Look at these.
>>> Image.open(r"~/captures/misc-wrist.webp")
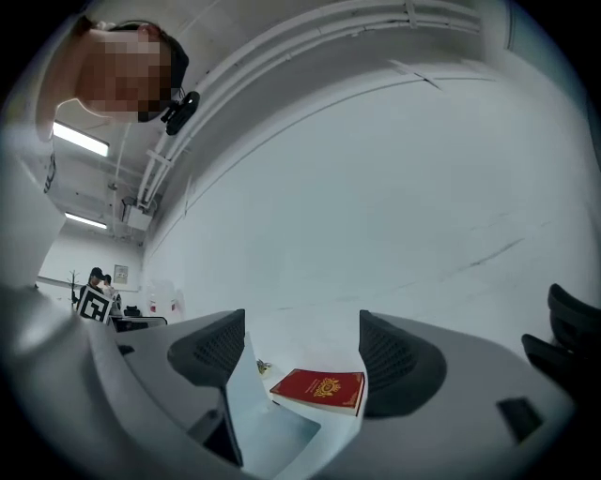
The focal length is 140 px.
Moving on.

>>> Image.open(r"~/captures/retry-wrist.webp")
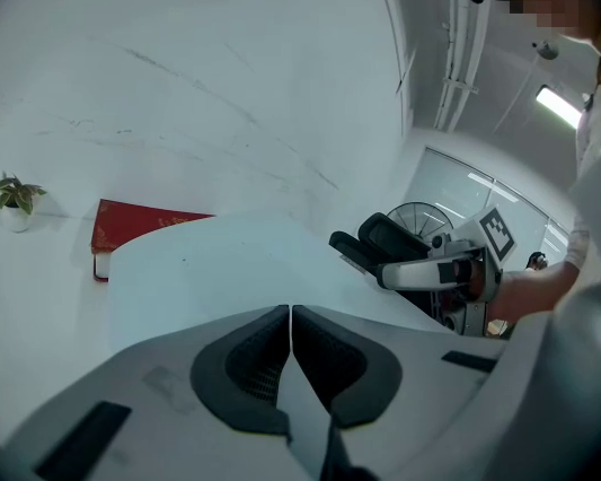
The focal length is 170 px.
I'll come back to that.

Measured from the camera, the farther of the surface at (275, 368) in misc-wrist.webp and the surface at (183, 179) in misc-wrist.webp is the surface at (183, 179) in misc-wrist.webp.
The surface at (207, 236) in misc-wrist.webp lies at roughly 37.6 inches from the camera.
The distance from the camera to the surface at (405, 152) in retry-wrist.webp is 80.4 inches.
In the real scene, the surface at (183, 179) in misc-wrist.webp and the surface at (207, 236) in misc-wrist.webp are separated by 59.7 inches, point to point.
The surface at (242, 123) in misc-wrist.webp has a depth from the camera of 46.3 inches.
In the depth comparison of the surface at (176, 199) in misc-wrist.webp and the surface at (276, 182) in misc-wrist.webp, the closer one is the surface at (276, 182) in misc-wrist.webp.
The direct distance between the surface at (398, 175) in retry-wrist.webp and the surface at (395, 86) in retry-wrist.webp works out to 56.1 inches.
